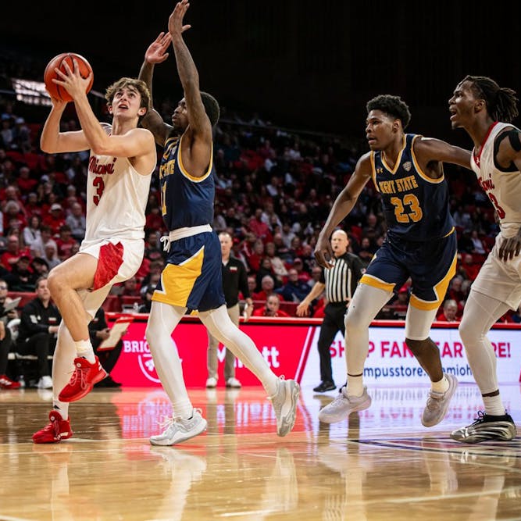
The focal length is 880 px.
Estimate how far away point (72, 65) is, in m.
5.14
